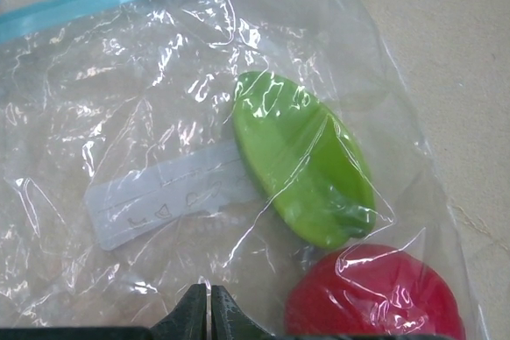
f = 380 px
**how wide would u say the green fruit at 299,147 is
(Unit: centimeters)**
4.5

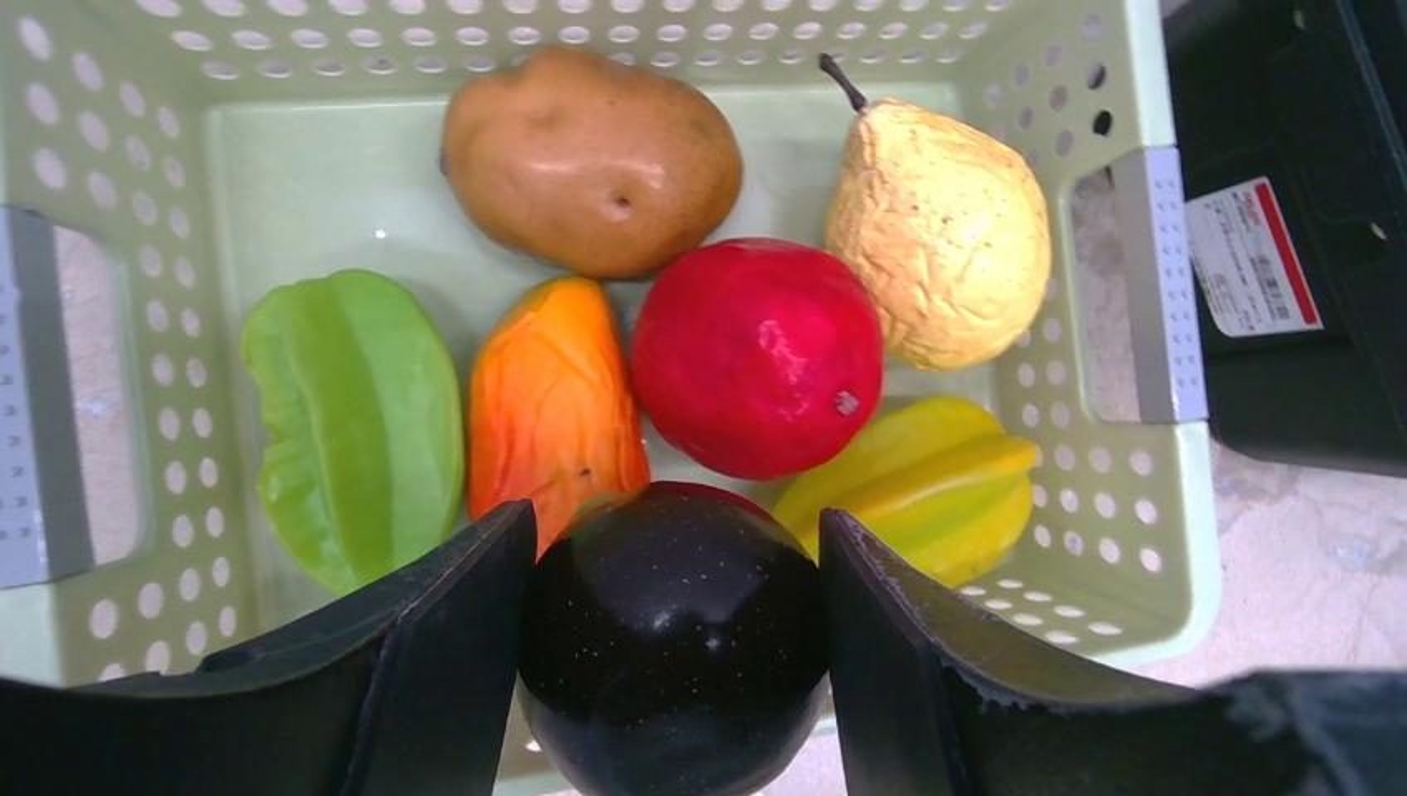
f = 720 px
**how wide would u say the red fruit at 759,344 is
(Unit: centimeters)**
7.0

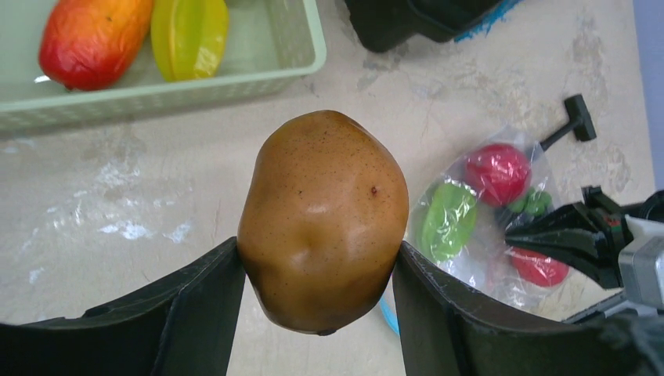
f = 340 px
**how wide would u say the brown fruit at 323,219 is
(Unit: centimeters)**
6.0

